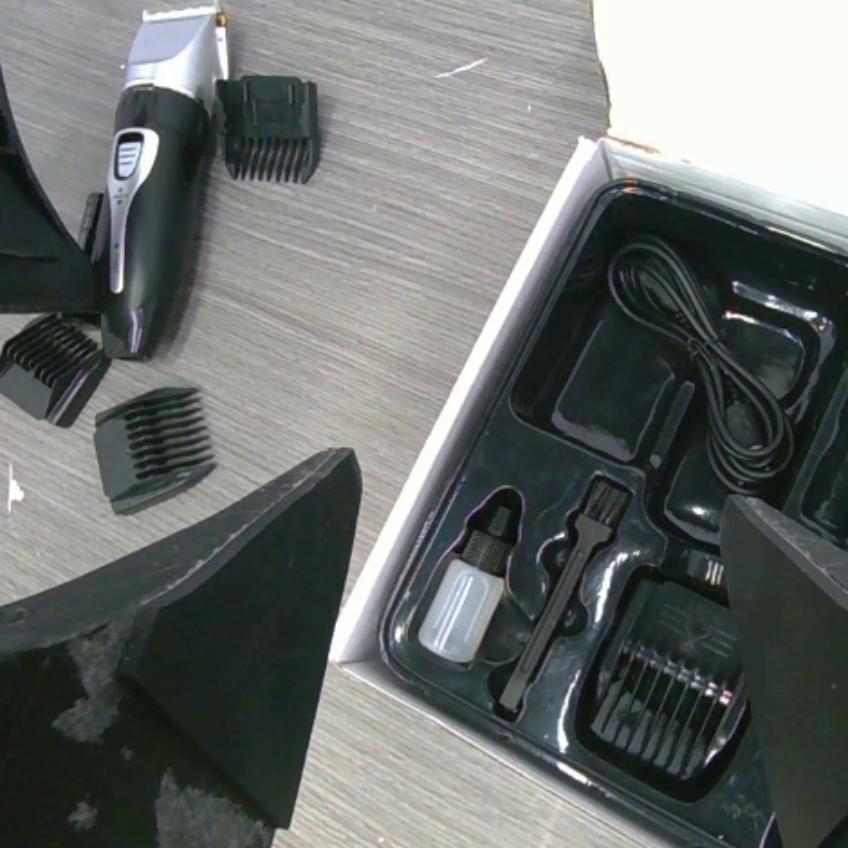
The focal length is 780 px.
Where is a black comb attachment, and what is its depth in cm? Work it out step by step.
Pixel: (152, 433)
Edge pixels: (100, 466), (206, 431)
Apparent size = sqrt((206 - 100)^2 + (466 - 431)^2) = 112 px
Physical size ≈ 4.9 cm
Distance = focal length * physical size / apparent size = 780 * 4.9 / 112 = 34.1 cm
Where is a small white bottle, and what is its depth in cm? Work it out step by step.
Pixel: (466, 599)
Edge pixels: (441, 655), (506, 509)
Apparent size = sqrt((506 - 441)^2 + (655 - 509)^2) = 160 px
Physical size ≈ 5.4 cm
Distance = focal length * physical size / apparent size = 780 * 5.4 / 160 = 26.3 cm
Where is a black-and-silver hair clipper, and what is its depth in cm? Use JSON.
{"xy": [179, 55], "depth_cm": 36.8}
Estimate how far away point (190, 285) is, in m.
0.38
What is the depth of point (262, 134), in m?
0.37
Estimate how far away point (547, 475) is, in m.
0.27
